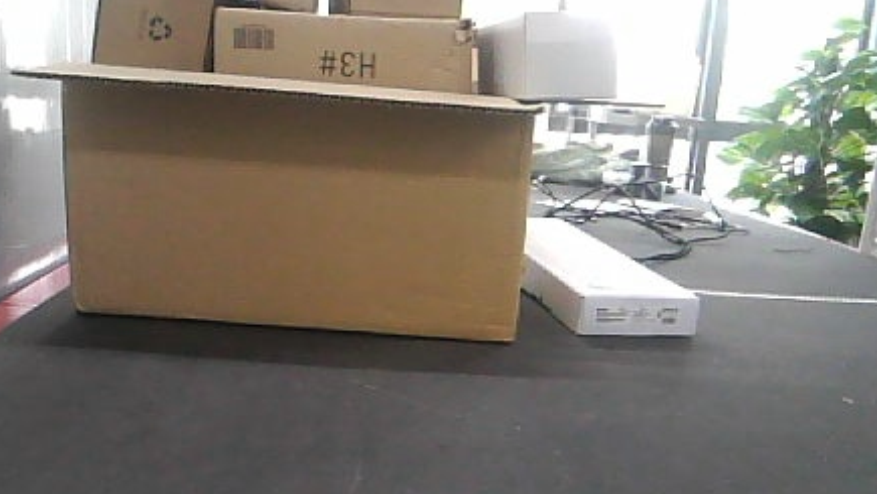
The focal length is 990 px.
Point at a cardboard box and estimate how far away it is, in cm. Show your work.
Pixel: (289, 210)
Endpoints: (65, 186), (525, 221)
Apparent size = √((525 - 65)² + (221 - 186)²) = 461 px
True size ≈ 43.7 cm
Distance from the camera = focal length × true size / apparent size = 990 × 43.7 / 461 = 93.8 cm
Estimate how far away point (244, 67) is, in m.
0.96
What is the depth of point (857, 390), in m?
0.94
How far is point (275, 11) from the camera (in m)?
0.97
